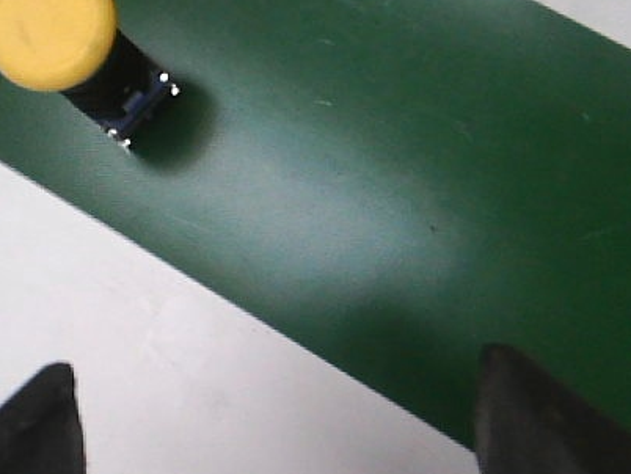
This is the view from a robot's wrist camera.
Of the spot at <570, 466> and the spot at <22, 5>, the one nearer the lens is the spot at <570, 466>.
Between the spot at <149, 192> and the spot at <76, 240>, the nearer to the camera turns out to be the spot at <149, 192>.
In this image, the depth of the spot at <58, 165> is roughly 27.7 centimetres.
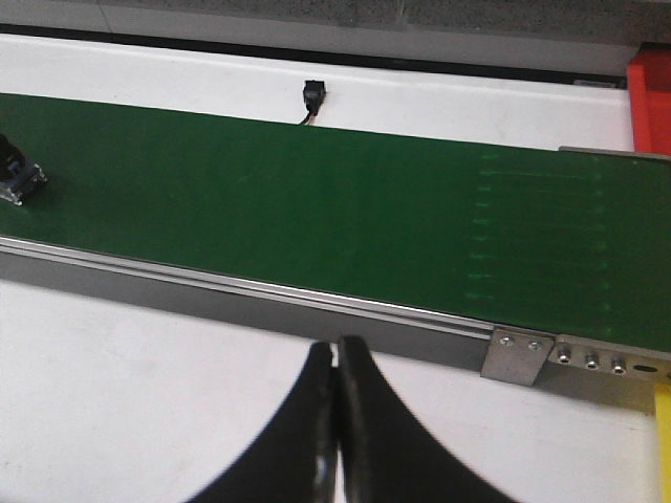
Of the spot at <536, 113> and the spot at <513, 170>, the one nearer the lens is the spot at <513, 170>.
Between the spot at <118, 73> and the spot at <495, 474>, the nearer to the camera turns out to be the spot at <495, 474>.
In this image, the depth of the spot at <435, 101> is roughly 51.7 centimetres.
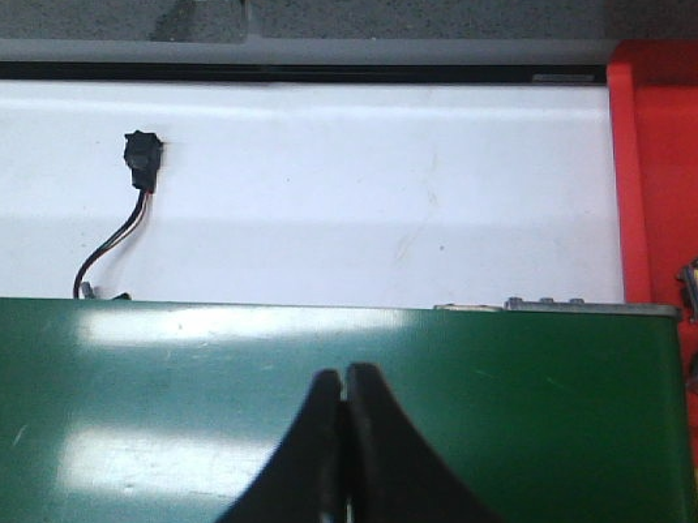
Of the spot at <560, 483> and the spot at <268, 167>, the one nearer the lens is the spot at <560, 483>.
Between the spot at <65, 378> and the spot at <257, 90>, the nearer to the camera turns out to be the spot at <65, 378>.
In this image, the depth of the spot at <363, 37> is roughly 36.9 centimetres.
